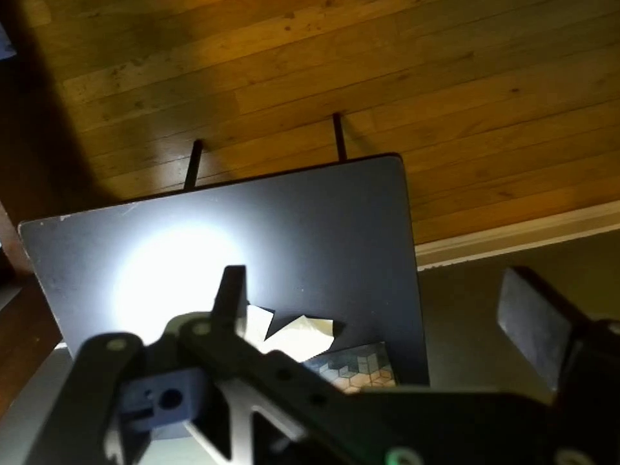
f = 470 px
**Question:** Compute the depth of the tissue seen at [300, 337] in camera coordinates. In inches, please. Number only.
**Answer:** 23.8

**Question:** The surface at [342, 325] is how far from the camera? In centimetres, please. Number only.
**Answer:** 62.0

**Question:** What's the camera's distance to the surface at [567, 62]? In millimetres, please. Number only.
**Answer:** 1134

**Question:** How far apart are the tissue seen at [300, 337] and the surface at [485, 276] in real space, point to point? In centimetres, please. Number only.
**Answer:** 69.3

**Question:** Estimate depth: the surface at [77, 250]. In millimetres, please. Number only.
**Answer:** 578

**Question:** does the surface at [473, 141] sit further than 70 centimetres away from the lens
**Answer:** Yes

